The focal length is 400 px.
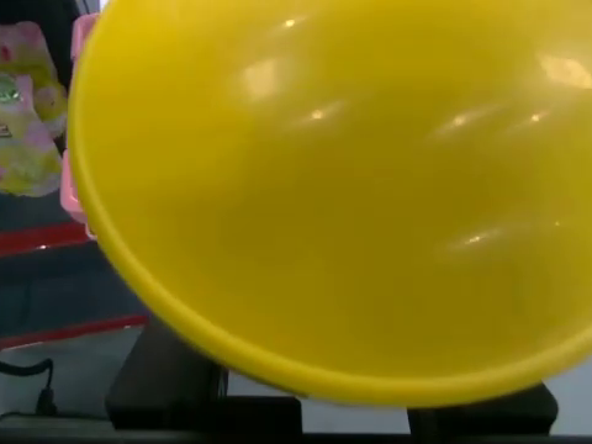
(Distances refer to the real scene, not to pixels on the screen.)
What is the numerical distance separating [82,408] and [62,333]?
19.0 cm

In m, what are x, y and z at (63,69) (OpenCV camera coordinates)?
(-0.351, -0.230, 0.586)

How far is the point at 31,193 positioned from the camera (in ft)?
2.032

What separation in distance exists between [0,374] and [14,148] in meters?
0.685

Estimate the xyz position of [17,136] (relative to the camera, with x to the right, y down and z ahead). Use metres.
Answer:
(-0.383, -0.118, 0.531)

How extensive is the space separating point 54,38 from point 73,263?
59.4 cm

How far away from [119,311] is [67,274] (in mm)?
161

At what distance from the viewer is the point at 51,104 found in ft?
2.036

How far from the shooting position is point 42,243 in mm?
631

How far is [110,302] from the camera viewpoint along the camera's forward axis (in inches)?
37.54

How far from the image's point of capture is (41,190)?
621 mm

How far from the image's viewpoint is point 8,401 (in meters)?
0.915

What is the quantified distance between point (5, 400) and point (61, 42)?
849 mm

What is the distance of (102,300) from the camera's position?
0.953m

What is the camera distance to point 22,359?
0.946 metres

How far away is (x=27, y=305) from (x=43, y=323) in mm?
61

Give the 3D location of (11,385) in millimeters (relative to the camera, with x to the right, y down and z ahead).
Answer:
(-686, 395, 928)

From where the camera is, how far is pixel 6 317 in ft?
2.970
